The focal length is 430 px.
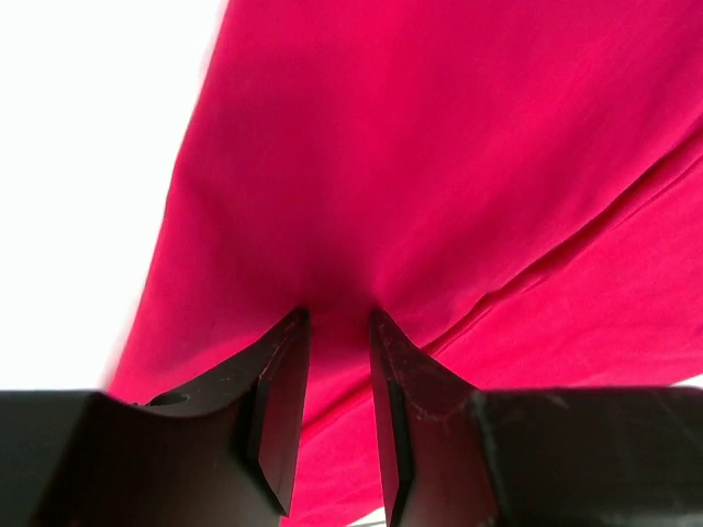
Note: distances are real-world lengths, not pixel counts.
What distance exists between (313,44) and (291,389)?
8.0 centimetres

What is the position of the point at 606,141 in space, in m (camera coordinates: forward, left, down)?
(0.110, -0.065, -0.033)

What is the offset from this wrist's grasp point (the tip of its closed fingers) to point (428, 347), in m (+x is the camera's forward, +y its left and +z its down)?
(0.009, -0.033, 0.013)

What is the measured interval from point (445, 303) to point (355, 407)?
2.69 inches

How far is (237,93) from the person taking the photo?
0.305 feet

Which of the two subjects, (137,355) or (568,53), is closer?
(568,53)

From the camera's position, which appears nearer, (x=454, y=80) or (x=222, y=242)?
(x=454, y=80)

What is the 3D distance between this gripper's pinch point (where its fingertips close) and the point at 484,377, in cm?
7.1

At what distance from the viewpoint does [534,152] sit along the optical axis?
0.367 feet

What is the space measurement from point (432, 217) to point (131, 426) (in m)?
0.10

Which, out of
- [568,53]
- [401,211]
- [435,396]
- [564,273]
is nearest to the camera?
[435,396]

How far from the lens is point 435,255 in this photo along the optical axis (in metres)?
0.13

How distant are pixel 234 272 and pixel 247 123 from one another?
0.150ft

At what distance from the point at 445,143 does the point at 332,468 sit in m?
0.18

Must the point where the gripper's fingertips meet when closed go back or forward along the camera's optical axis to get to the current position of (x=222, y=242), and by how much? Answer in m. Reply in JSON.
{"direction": "back", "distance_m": 0.031}

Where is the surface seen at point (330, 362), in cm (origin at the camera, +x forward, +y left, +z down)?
(15.7, 0.9, 3.4)

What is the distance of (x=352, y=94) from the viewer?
0.10 m

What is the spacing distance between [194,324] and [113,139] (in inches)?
2.53

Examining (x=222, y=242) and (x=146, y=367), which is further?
(x=146, y=367)

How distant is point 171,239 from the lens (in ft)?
0.39

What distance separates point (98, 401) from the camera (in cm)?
3.5

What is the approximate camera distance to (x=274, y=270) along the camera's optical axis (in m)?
0.13

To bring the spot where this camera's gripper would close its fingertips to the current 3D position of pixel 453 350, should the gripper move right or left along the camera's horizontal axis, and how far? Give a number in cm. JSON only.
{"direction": "right", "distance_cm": 4.3}

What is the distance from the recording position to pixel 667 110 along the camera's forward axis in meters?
0.10

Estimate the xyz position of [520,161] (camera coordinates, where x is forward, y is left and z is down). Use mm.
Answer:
(114, -44, -29)

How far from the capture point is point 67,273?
12.8 centimetres

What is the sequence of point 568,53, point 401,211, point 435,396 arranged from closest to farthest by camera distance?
point 435,396
point 568,53
point 401,211
